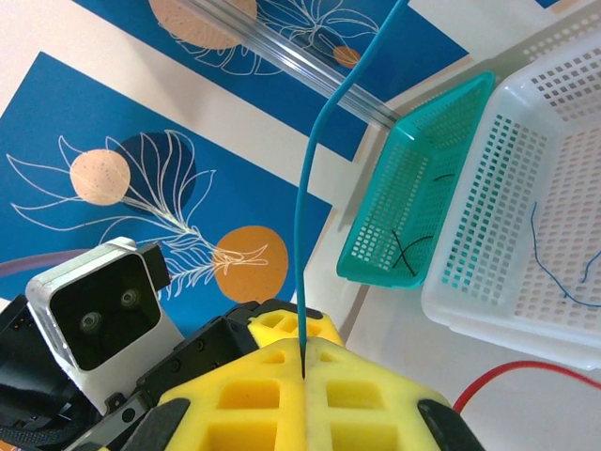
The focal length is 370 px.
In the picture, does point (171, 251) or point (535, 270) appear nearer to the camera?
point (535, 270)

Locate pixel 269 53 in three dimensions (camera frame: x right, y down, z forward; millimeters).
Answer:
(-59, -353, 752)

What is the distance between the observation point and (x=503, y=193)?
482 millimetres

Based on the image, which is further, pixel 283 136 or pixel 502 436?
pixel 283 136

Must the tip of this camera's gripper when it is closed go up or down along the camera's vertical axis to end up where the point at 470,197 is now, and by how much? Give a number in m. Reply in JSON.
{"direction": "up", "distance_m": 0.070}

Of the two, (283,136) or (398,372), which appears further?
(283,136)

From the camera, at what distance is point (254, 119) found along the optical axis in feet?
2.49

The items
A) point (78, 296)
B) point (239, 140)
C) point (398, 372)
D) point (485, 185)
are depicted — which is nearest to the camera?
point (78, 296)

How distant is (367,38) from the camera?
639 mm

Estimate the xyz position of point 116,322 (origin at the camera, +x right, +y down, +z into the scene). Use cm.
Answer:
(-8.2, 4.4, 16.5)

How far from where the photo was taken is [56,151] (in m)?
0.65

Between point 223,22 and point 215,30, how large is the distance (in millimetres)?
24

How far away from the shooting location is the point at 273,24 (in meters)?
0.71

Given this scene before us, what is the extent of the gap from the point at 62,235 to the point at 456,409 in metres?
0.68

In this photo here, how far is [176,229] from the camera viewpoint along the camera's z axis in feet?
2.33

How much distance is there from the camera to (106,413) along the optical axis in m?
0.17

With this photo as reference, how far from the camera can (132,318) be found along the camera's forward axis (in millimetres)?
171

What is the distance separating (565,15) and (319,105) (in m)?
0.45

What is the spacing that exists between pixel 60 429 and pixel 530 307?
0.46 m

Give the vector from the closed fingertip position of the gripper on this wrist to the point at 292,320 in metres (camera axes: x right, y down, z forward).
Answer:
(-0.004, 0.014, 0.089)

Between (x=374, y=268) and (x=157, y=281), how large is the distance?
1.874ft

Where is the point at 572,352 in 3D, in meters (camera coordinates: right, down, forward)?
(0.206, 0.096, 0.275)

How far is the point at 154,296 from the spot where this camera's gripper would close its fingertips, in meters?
0.11

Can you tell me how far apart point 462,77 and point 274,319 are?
0.61m

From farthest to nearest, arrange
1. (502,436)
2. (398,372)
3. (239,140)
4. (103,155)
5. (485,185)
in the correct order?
(239,140)
(103,155)
(398,372)
(485,185)
(502,436)

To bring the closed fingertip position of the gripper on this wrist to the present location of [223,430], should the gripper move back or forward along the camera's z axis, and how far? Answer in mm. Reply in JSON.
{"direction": "back", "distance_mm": 34}

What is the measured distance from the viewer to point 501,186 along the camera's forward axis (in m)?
0.48
